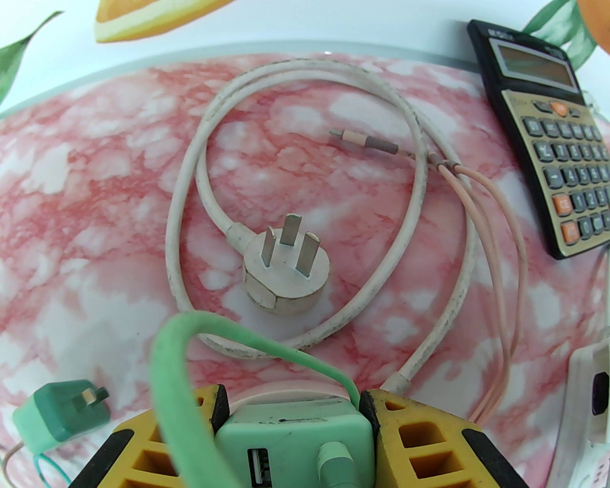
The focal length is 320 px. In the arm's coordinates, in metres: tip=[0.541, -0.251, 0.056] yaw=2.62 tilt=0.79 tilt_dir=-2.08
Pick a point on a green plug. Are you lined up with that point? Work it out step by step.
Green plug: pixel (291, 436)
Spot straight below the gripper: (279, 393)
Gap right in the picture ≈ 0.004 m
Gap up in the picture ≈ -0.007 m
Picture right, in the arm's axes = (cos(yaw), sin(yaw)) = (cos(2.62), sin(2.62)) = (-0.867, 0.498)
Picture up, in the arm's axes = (-sin(yaw), cos(yaw)) = (-0.498, -0.867)
Move = gap right * picture right + gap up * picture up = 0.004 * (-0.867, 0.498) + (-0.007) * (-0.498, -0.867) = (0.000, 0.008) m
Target = tip + move = (0.541, -0.251) + (0.000, 0.008) = (0.541, -0.243) m
Length of the move = sqrt(0.000^2 + 0.008^2) = 0.008 m
Lined up (within 0.02 m)? 0.008 < 0.02, so yes
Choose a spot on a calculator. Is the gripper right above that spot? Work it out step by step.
Calculator: pixel (547, 143)
Spot straight below the gripper: (279, 393)
Gap right in the picture ≈ 0.179 m
Gap up in the picture ≈ 0.127 m
Picture right, in the arm's axes = (cos(yaw), sin(yaw)) = (cos(2.62), sin(2.62)) = (-0.867, 0.498)
Picture up, in the arm's axes = (-sin(yaw), cos(yaw)) = (-0.498, -0.867)
Move = gap right * picture right + gap up * picture up = 0.179 * (-0.867, 0.498) + 0.127 * (-0.498, -0.867) = (-0.218, -0.021) m
Target = tip + move = (0.541, -0.251) + (-0.218, -0.021) = (0.323, -0.272) m
Length of the move = sqrt((-0.218)^2 + (-0.021)^2) = 0.219 m
Lined up (within 0.02 m)? 0.219 >= 0.02, so no
